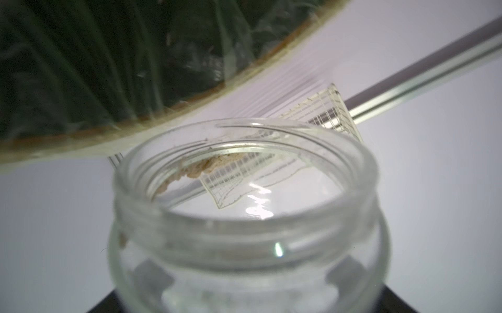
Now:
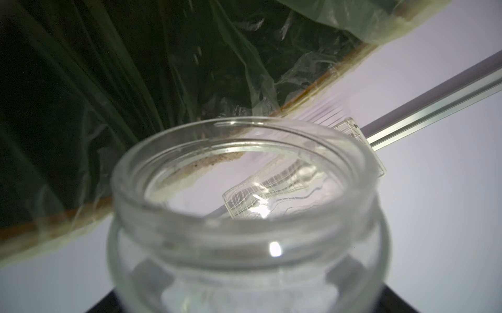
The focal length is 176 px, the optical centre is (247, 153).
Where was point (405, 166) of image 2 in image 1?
[381, 141]
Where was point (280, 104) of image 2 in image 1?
[256, 55]
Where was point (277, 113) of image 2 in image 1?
[253, 67]
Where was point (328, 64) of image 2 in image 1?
[308, 8]
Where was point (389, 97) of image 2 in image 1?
[373, 69]
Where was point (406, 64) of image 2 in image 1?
[393, 34]
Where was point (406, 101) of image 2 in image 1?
[389, 74]
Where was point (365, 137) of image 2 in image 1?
[348, 109]
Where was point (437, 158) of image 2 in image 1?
[411, 134]
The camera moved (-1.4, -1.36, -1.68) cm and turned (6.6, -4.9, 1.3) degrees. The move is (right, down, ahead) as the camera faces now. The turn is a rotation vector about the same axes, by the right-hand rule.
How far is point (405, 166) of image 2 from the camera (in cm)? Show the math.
Same point in image 1: (381, 141)
Lens distortion: small
Without the rotation = (381, 141) rotated by (-6.6, 4.9, -1.3) degrees = (406, 158)
Disparity in y = 158 − 166 = -8 px, too small to triangulate
Depth ≈ 34.5 cm
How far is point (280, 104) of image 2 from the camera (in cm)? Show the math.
Same point in image 1: (256, 55)
Lens distortion: small, but non-square pixels can throw off triangulation
Depth ≈ 16.8 cm
